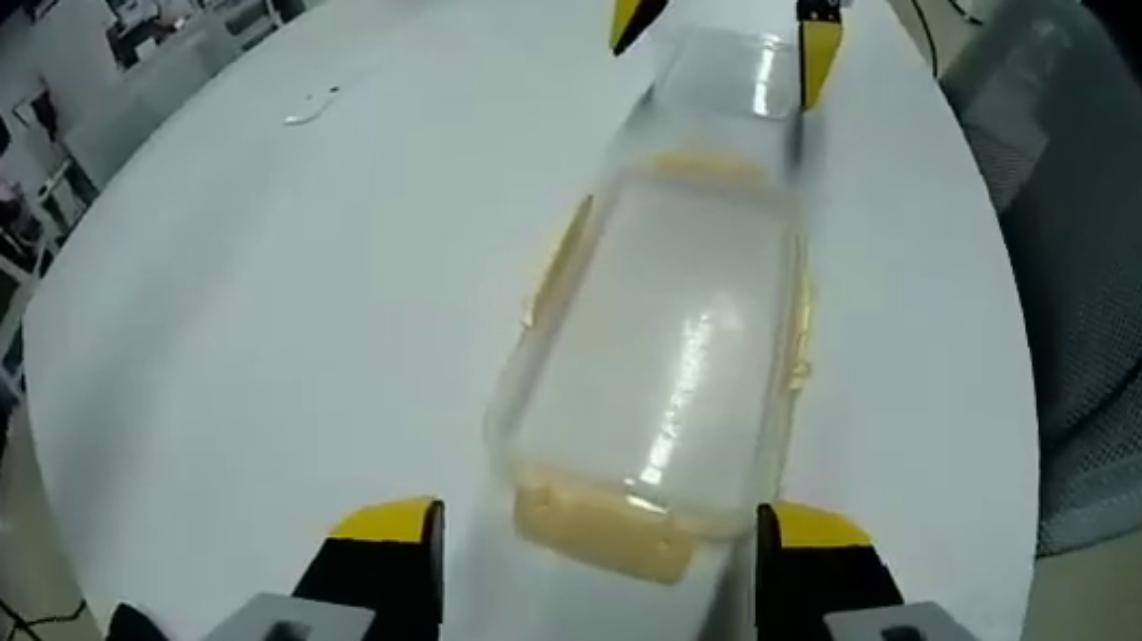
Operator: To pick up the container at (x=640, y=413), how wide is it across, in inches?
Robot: Around 4.7in
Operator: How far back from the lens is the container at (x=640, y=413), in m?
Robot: Around 0.168m
